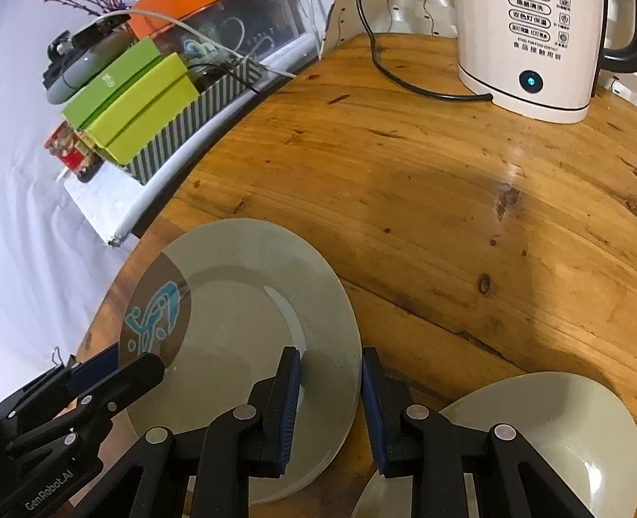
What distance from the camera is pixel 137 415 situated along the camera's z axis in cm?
13.1

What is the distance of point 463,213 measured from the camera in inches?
6.17

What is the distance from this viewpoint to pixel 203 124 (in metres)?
0.330

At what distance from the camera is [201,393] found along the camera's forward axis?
0.452 ft

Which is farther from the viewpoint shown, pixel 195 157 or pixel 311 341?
pixel 195 157

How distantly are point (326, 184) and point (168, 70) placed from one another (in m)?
0.288

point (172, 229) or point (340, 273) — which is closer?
point (340, 273)

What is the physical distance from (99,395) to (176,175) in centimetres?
29.9

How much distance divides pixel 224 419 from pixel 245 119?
30.3 centimetres

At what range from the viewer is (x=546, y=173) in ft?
0.498

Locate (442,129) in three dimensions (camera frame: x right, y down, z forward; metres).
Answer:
(0.095, -0.102, 0.196)

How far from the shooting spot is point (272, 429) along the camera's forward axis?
2.77 inches

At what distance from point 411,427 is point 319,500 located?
0.083 meters

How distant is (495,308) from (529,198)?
81mm

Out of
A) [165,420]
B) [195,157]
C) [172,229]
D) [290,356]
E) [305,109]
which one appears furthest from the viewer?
[195,157]

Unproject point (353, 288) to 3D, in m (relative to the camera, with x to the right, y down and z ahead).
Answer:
(0.019, 0.016, 0.155)

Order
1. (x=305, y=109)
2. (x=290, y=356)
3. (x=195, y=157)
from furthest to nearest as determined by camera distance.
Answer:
1. (x=195, y=157)
2. (x=305, y=109)
3. (x=290, y=356)

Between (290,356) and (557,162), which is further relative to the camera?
(557,162)

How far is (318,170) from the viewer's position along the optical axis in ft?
0.688

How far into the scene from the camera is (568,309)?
110 mm

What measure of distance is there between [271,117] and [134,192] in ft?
0.636

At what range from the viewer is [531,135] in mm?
171

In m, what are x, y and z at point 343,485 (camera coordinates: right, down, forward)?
(0.011, 0.106, 0.107)
